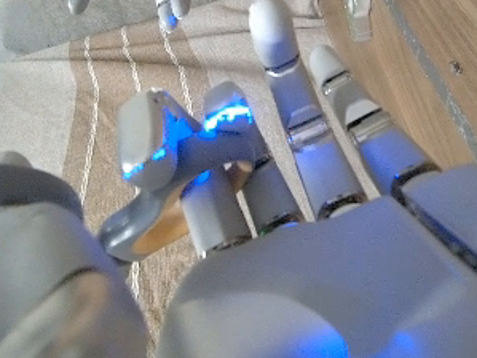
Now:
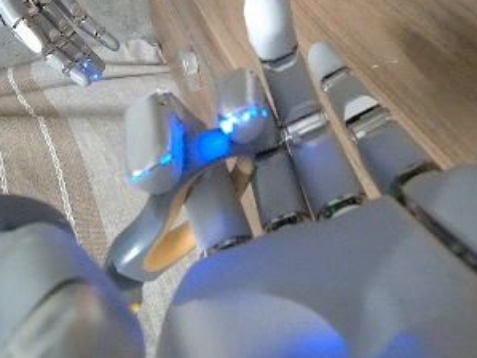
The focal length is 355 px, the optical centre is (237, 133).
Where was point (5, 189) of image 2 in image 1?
hidden
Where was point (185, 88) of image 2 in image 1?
[344, 39]
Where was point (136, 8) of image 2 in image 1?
out of view
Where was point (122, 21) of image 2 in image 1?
out of view
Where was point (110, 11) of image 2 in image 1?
out of view
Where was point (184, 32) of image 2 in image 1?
out of view
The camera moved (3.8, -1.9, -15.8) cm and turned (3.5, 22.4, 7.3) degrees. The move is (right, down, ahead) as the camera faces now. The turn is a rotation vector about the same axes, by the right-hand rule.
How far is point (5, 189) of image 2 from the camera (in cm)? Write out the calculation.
Match in image 1: hidden, so can't triangulate
Estimated depth ≈ 76.3 cm
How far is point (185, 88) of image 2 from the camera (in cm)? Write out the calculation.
Match in image 1: (344, 39)
Lens distortion: small, but non-square pixels can throw off triangulation
Estimated depth ≈ 85.5 cm
